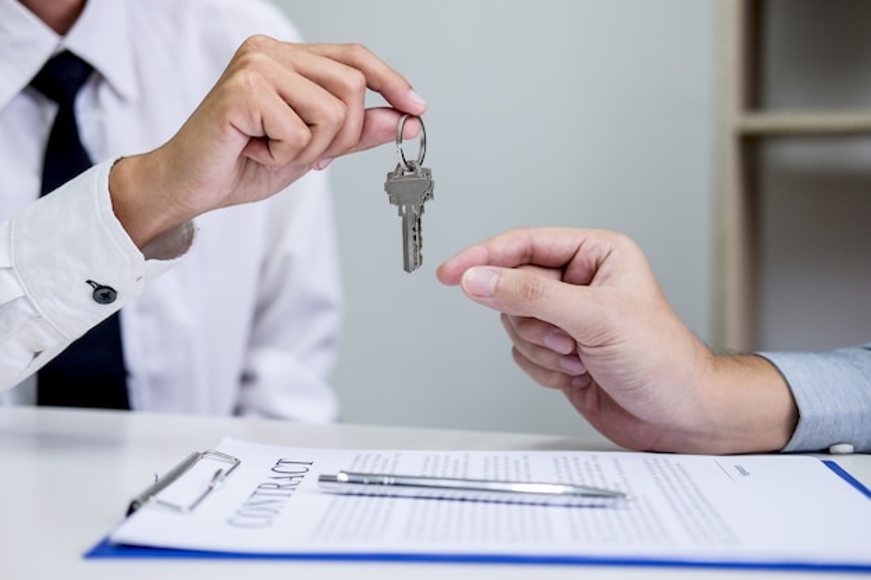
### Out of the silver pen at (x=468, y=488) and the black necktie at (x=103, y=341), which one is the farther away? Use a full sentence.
Of the two, the silver pen at (x=468, y=488) and the black necktie at (x=103, y=341), the farther is the black necktie.

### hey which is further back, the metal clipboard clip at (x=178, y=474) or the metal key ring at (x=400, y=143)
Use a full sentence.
In terms of distance to the camera, between the metal clipboard clip at (x=178, y=474) and the metal key ring at (x=400, y=143) the larger belongs to the metal key ring.

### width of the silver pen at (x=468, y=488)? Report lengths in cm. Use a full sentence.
A grasp on the silver pen at (x=468, y=488) requires a jaw opening of about 0.9 cm.

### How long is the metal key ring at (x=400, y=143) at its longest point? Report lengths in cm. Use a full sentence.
Tip to tip, the metal key ring at (x=400, y=143) measures about 3.0 cm.

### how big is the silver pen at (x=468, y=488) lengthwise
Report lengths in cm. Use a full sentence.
In real life, the silver pen at (x=468, y=488) is about 13.9 cm long.

